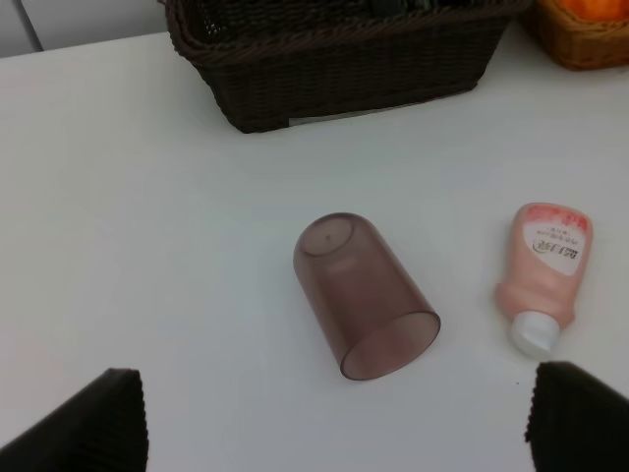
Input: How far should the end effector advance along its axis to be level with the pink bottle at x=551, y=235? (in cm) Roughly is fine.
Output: 24 cm
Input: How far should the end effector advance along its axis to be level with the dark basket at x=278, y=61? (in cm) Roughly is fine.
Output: 35 cm
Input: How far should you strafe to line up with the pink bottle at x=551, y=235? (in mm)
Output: 143 mm right
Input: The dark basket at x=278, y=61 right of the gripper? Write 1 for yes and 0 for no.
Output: 0
